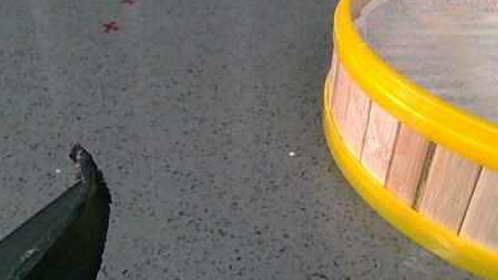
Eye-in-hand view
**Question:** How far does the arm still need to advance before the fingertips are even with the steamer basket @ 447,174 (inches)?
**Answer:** 2.9 in

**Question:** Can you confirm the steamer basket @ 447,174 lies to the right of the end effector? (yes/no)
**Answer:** Yes

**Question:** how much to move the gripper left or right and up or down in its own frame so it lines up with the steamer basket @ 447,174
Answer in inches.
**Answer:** Right by 2.3 in; down by 2.3 in

